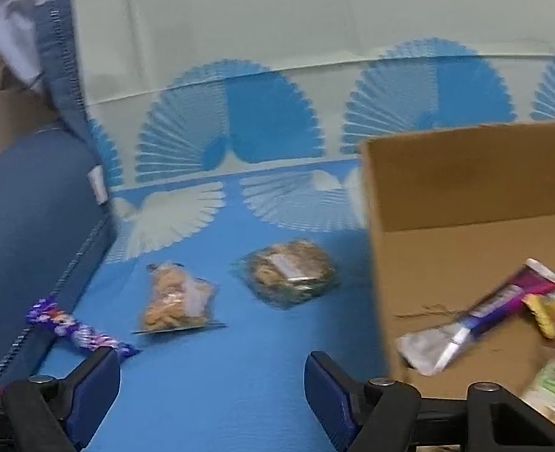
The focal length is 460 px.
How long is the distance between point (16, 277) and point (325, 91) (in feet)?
1.500

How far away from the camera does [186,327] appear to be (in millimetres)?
420

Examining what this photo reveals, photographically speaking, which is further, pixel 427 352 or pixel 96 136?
pixel 96 136

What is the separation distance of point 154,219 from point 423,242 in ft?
1.248

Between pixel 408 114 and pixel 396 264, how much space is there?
0.295 metres

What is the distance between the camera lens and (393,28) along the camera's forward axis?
0.606m

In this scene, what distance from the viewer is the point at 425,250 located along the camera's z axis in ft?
1.424

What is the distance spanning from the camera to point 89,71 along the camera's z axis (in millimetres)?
629

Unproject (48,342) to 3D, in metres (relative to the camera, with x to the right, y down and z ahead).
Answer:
(-0.240, 0.122, 0.444)

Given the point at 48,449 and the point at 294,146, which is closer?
the point at 48,449

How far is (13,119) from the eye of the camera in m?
0.857

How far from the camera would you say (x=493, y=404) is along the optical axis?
0.082 meters

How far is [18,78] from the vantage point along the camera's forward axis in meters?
0.647

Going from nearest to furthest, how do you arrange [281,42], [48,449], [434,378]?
[48,449] → [434,378] → [281,42]

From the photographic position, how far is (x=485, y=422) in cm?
7.4

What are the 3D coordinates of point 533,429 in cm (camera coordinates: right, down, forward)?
(4.8, 3.5, 7.1)

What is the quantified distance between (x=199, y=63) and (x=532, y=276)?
0.501 meters
